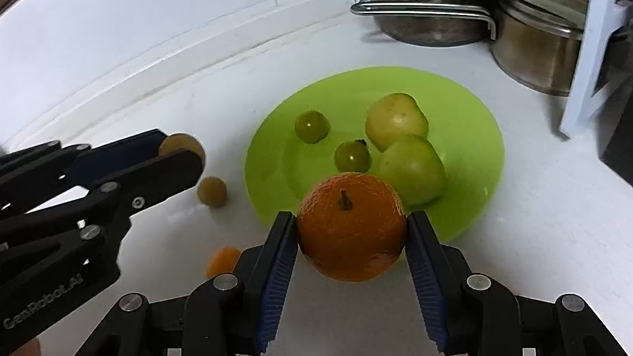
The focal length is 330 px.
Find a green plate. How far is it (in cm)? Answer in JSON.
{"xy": [282, 167], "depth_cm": 28.2}
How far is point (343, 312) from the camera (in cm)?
19.2
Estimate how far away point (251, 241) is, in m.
0.243
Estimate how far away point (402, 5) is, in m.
0.364
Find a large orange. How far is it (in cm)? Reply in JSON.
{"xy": [350, 217], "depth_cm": 10.4}
